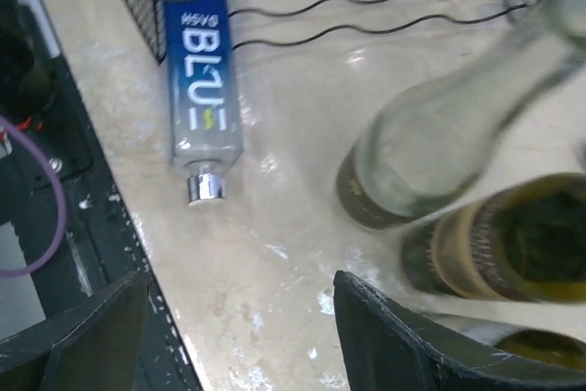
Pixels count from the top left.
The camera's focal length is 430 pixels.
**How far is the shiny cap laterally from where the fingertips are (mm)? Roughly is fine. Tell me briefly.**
Best guess: 31 mm left.

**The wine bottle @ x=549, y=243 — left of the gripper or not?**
no

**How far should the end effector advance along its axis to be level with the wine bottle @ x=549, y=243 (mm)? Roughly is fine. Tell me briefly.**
Around 62 mm to go.

